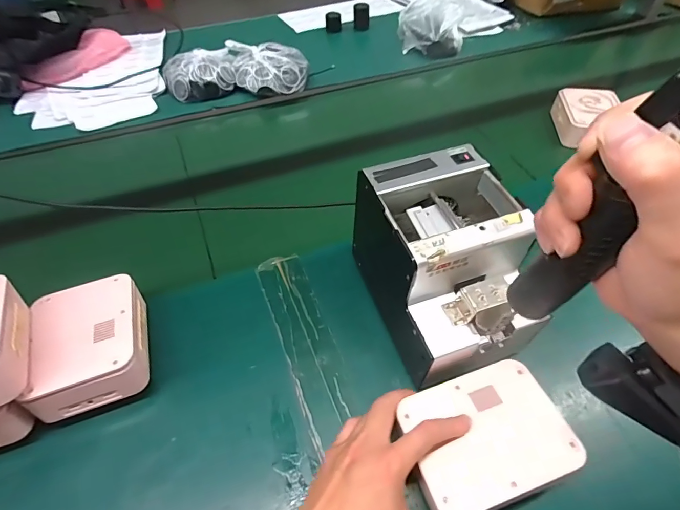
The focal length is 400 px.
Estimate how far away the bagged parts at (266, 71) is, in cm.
78.0
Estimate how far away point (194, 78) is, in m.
0.760
